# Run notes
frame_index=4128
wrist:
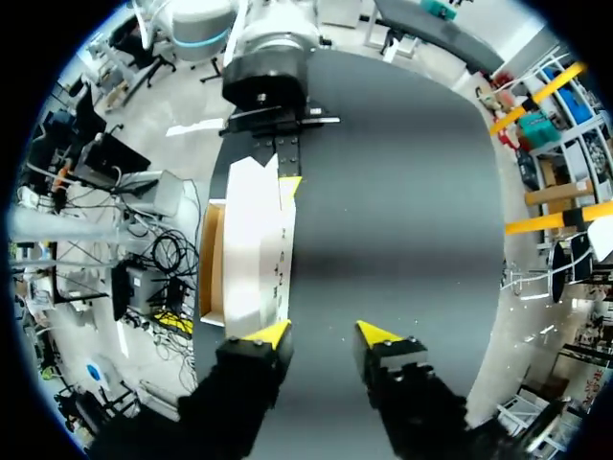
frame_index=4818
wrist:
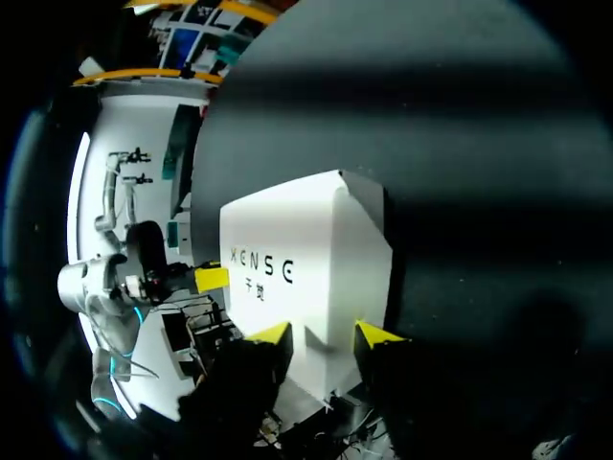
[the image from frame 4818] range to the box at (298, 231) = 116 millimetres.
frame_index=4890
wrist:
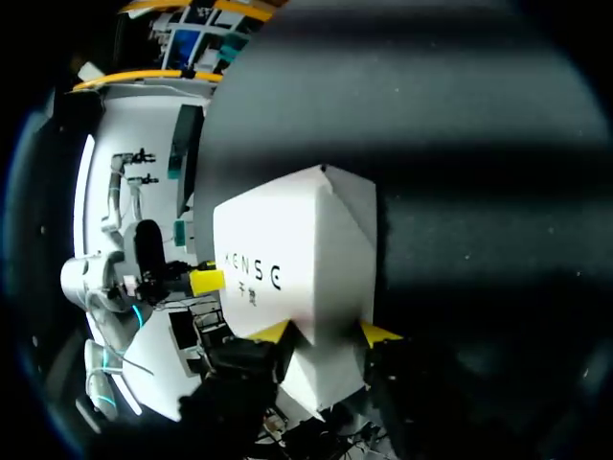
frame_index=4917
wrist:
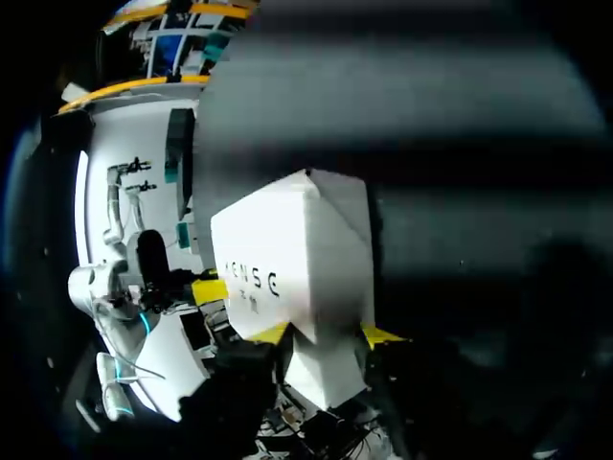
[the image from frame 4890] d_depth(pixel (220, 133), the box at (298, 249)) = 266 millimetres.
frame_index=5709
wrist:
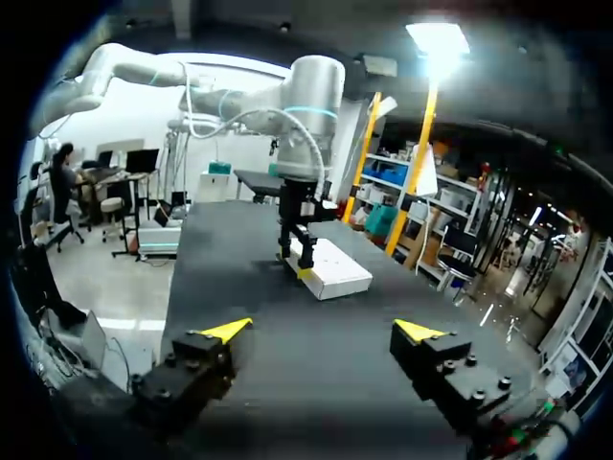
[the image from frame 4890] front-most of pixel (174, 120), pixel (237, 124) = Pixel (237, 124).
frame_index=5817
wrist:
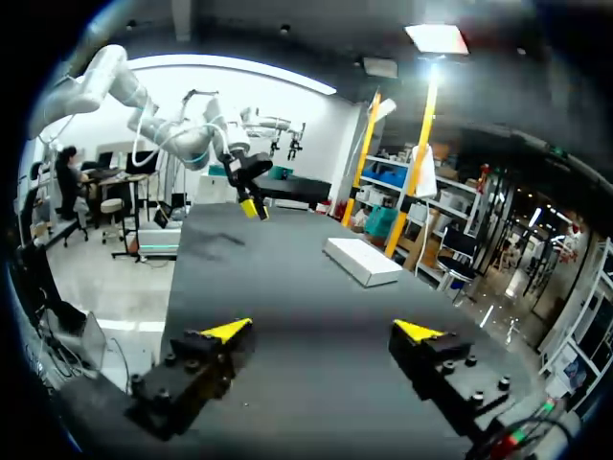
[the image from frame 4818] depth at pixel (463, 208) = 89 millimetres.
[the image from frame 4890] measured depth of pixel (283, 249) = 106 millimetres.
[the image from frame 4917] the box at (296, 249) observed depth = 93 millimetres.
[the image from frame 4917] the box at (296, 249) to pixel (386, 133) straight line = 76 millimetres.
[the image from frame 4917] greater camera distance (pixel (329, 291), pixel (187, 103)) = Pixel (187, 103).
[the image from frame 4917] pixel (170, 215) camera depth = 2276 millimetres.
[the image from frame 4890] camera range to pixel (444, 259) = 85 millimetres.
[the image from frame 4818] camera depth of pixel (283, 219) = 127 millimetres.
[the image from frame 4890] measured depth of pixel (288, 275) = 104 millimetres.
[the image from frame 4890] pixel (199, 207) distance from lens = 530 millimetres.
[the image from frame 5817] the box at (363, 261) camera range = 528 millimetres.
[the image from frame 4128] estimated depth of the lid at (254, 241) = 151 millimetres.
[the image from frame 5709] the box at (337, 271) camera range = 428 millimetres.
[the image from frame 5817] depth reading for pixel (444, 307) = 483 millimetres.
